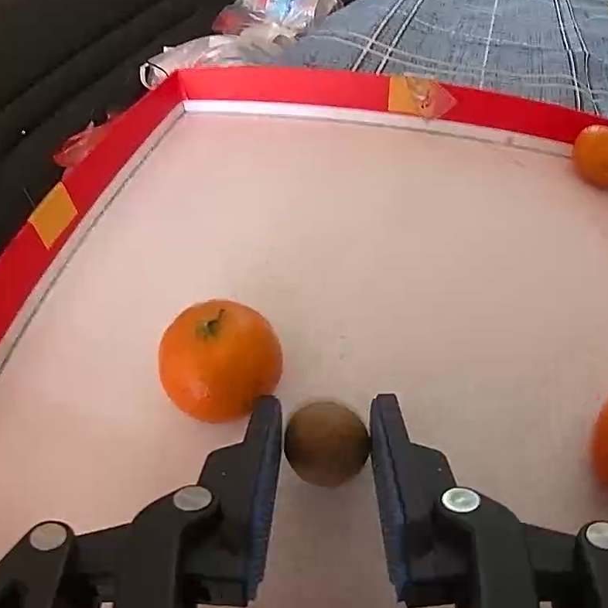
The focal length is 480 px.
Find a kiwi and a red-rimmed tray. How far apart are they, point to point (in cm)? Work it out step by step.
Kiwi: pixel (325, 435), depth ~ 10.9 cm
Red-rimmed tray: pixel (441, 264), depth ~ 17.8 cm
Offset in the image plane ~ 6.3 cm
Depth offset = 17.8 - 10.9 = 6.9 cm
Total distance = sqrt(offset in the image plane**2 + depth offset**2) = sqrt(6.3**2 + 6.9**2) = 9.3 cm
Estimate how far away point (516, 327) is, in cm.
15.7
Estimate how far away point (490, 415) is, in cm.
13.6
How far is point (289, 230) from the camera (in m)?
0.193
